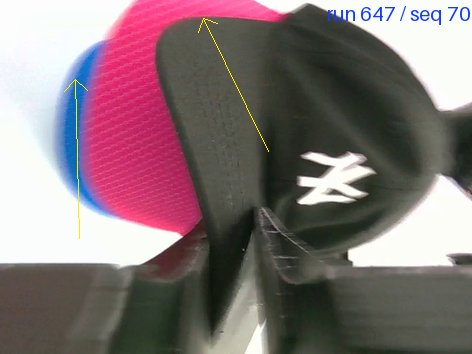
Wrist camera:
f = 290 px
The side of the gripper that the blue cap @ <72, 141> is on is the left.
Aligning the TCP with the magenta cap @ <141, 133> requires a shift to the left.
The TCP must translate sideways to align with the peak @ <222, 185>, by 5 mm left.
